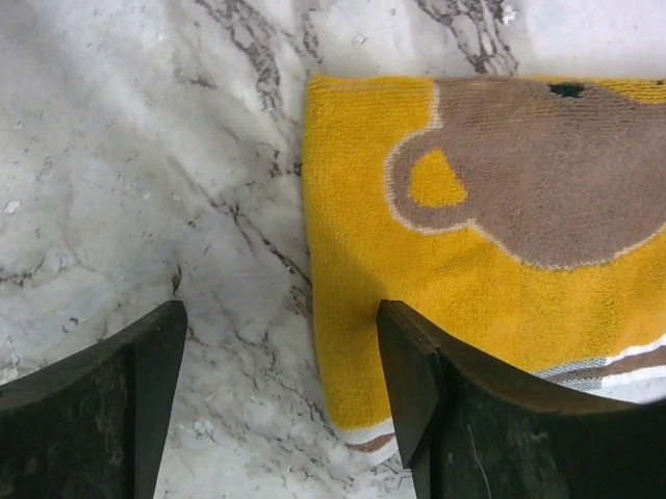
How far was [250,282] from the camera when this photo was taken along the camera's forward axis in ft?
0.51

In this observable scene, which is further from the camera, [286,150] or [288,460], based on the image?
[288,460]

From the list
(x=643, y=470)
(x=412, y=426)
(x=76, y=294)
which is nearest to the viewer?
(x=643, y=470)

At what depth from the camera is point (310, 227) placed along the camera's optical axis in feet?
0.48

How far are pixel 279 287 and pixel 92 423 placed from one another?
3.46 inches

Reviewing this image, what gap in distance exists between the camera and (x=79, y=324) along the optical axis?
14.1 cm

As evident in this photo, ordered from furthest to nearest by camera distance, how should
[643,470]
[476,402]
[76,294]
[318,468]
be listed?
[318,468] > [76,294] > [476,402] > [643,470]

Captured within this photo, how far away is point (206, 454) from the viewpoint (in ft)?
0.55

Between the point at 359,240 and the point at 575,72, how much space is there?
0.11 meters

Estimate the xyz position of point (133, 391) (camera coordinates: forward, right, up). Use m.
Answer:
(0.097, -0.044, -0.032)

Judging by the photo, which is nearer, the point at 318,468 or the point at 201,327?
the point at 201,327

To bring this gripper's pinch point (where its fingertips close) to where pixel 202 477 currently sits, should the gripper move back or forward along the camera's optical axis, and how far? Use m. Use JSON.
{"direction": "forward", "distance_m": 0.022}

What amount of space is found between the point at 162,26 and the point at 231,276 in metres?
0.08

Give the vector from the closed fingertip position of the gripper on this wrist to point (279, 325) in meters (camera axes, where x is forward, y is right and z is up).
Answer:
(0.016, -0.003, -0.009)

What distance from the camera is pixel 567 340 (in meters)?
0.19

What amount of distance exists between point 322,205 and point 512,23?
0.10 metres

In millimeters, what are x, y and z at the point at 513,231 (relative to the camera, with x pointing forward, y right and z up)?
(165, 64, 7)

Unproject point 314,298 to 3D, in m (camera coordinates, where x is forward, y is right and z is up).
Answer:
(0.153, -0.006, -0.017)

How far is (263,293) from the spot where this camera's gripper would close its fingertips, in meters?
0.01

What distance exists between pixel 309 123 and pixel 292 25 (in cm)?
3.2

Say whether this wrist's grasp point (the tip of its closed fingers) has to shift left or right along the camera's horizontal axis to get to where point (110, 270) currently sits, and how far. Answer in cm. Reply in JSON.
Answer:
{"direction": "left", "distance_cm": 5.4}

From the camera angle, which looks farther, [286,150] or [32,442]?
[286,150]

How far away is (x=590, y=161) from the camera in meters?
0.16

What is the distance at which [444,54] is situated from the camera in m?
0.16

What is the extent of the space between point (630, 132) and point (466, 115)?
62 mm

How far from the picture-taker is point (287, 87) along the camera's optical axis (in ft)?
0.47

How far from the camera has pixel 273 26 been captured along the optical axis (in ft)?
0.45
